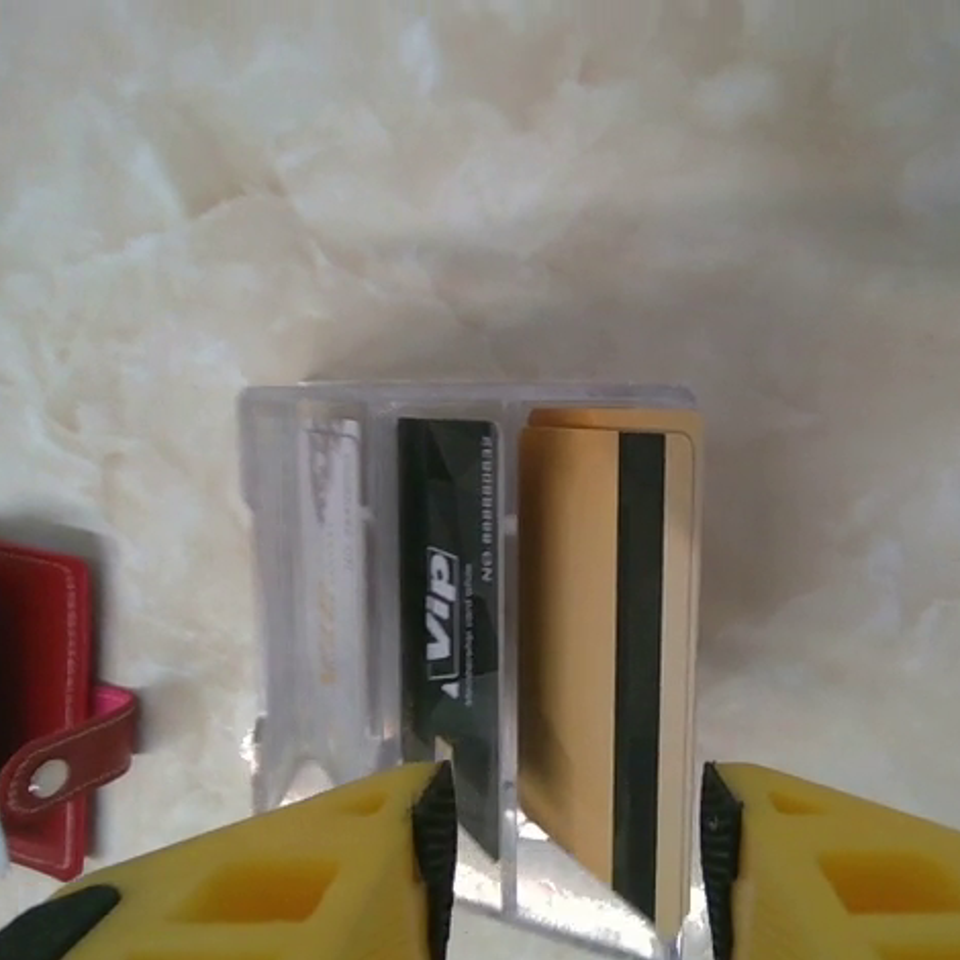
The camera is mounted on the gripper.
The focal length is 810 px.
To aim at the dark card @ <444, 454>, where should the TCP go, across and up or down?

2.6 cm to the left and 1.1 cm up

How far must the end effector move forward until its tips are level with the dark card @ <444, 454>?

8.0 cm

